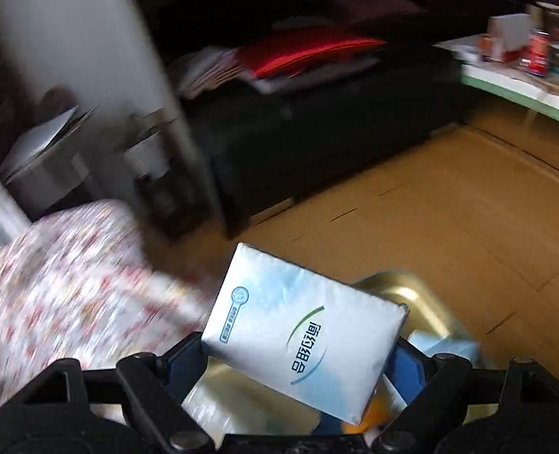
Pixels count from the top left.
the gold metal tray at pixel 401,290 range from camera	35.3cm
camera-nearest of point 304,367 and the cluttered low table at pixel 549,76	point 304,367
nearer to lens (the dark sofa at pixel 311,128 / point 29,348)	point 29,348
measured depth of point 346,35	96.3cm
